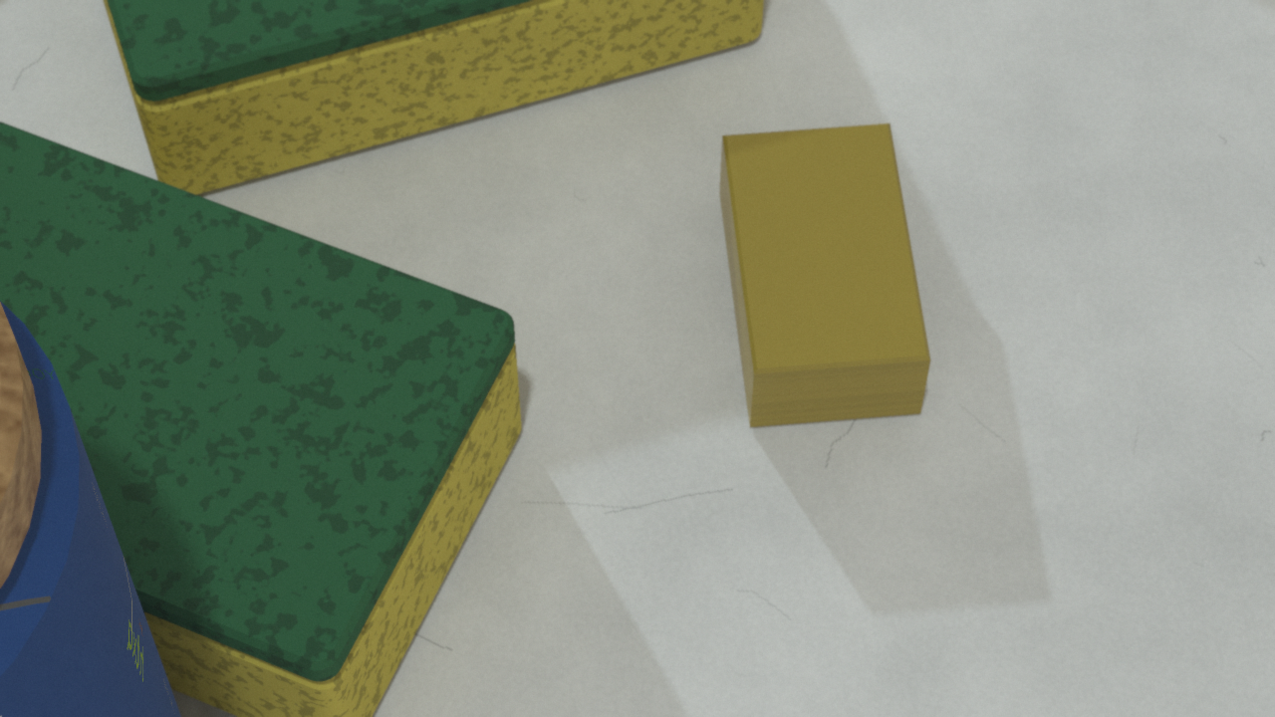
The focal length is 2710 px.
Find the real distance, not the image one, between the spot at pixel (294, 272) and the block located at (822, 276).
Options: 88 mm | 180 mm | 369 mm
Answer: 88 mm
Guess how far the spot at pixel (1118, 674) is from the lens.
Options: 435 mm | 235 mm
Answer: 435 mm
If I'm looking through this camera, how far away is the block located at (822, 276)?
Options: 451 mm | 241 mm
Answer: 451 mm
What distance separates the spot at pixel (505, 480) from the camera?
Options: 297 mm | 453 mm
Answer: 453 mm
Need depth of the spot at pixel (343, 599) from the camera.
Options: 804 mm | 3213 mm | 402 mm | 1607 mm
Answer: 402 mm
